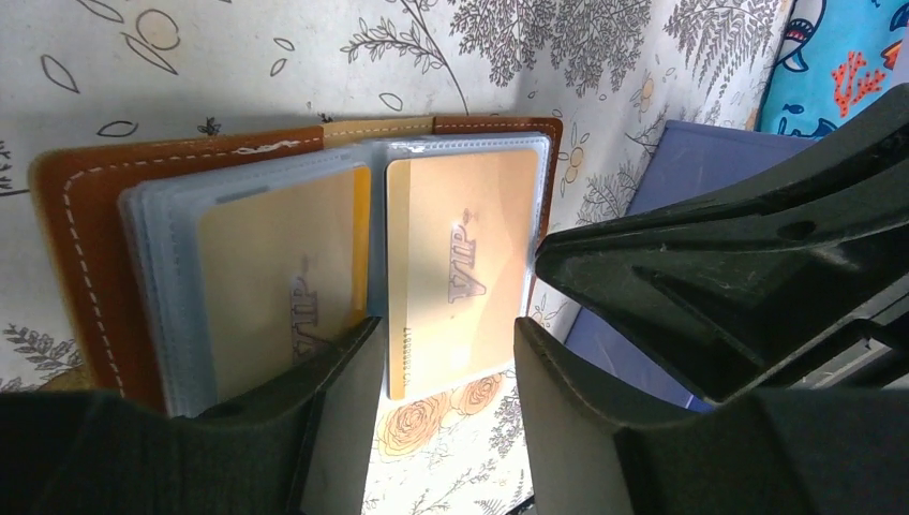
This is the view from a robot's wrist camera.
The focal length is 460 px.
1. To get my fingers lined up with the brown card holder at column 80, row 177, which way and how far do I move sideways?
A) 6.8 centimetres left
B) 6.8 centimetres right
A
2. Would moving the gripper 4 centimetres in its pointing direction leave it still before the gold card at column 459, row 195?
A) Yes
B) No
B
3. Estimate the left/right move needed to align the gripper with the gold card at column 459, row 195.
0.3 centimetres right
